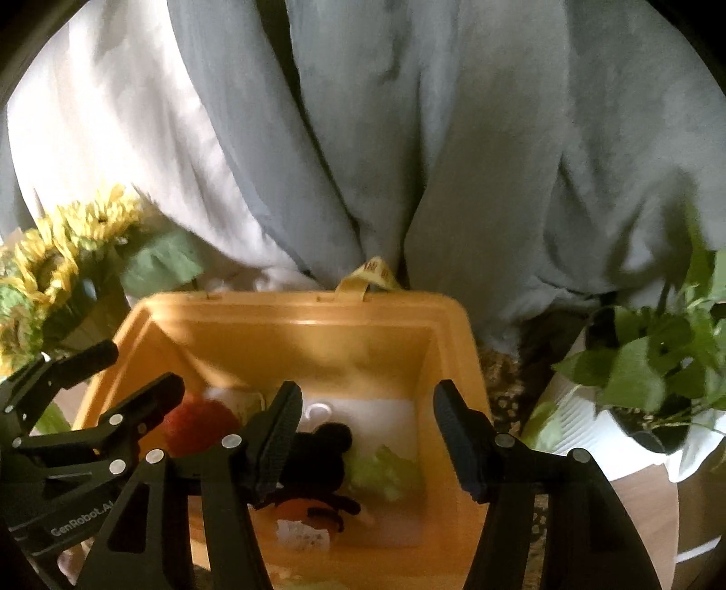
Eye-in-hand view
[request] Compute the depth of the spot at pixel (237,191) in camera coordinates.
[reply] About 29.5 centimetres.
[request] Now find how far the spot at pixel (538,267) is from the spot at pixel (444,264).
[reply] About 16.9 centimetres.
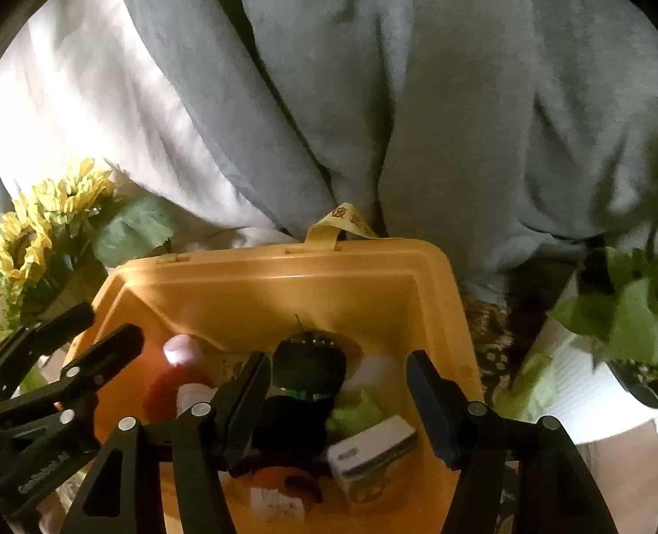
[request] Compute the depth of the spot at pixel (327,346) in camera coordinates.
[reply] About 20.7 centimetres.
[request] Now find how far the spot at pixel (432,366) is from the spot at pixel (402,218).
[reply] About 14.1 centimetres.
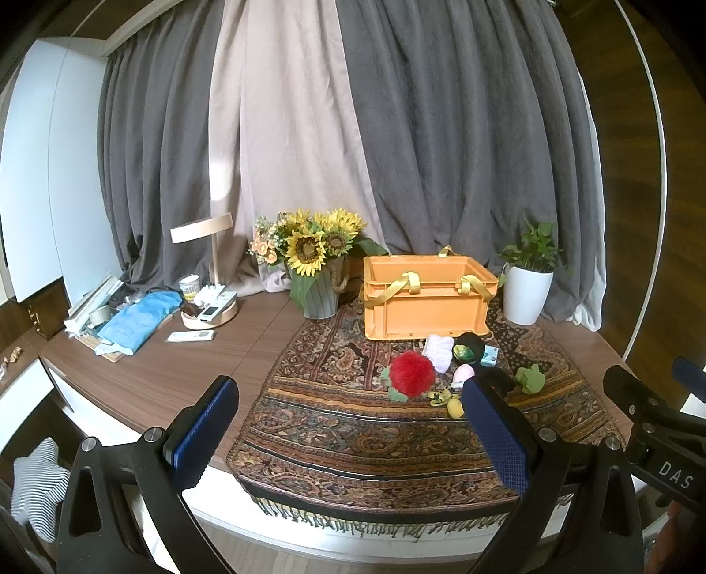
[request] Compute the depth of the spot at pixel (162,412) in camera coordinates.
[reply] About 38.9 centimetres.
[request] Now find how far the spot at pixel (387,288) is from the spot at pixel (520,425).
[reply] About 46.5 centimetres.
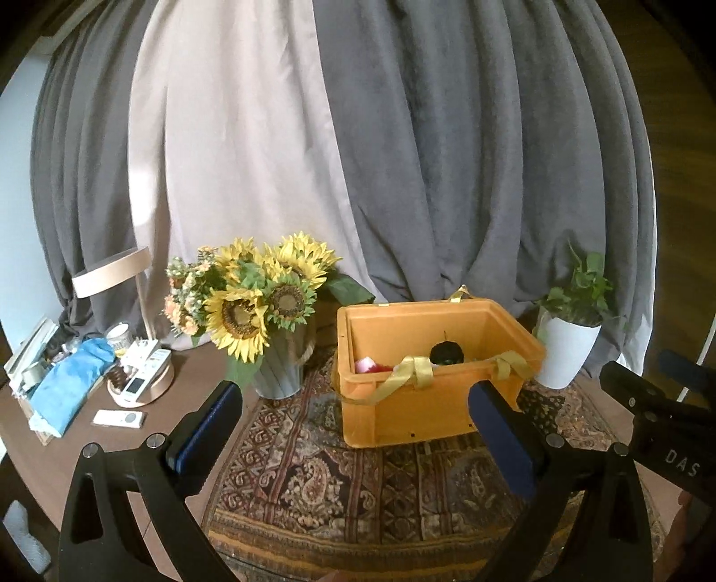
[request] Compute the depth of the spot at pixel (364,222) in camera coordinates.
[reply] About 55.0 centimetres.
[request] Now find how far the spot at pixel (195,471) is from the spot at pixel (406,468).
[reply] About 34.1 centimetres.
